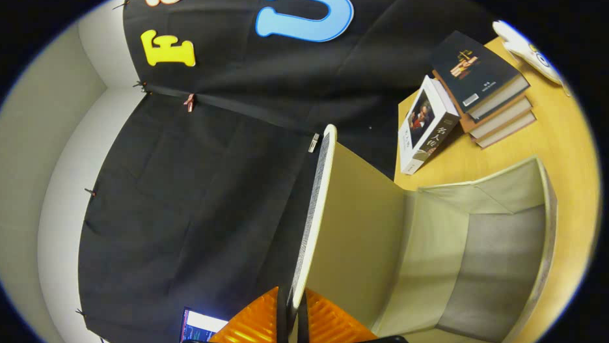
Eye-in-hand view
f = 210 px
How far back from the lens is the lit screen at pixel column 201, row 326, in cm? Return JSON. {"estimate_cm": 56.4}
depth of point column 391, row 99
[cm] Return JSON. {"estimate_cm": 82.4}
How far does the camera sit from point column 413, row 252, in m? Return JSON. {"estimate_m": 0.266}
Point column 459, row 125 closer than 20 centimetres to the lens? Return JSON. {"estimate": false}
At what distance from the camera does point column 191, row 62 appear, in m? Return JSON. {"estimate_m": 0.839}
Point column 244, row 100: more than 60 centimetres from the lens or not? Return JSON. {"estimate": true}
